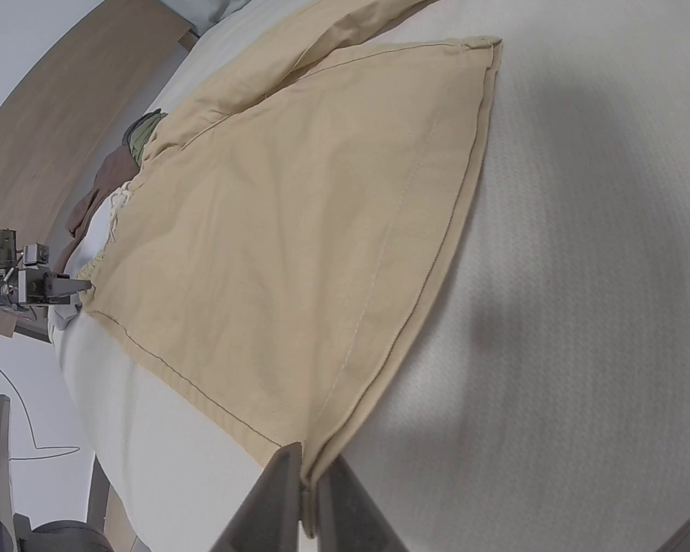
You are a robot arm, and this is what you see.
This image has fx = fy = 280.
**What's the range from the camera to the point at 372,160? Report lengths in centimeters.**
12.8cm or so.

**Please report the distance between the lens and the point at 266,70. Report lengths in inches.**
I'd estimate 8.2in.

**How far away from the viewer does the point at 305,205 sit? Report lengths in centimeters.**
Looks like 13.8cm.

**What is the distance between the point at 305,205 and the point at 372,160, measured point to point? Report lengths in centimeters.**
Somewhere around 3.8cm.

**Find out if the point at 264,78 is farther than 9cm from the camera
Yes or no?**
Yes

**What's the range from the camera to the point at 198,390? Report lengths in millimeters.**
I'd say 135mm.

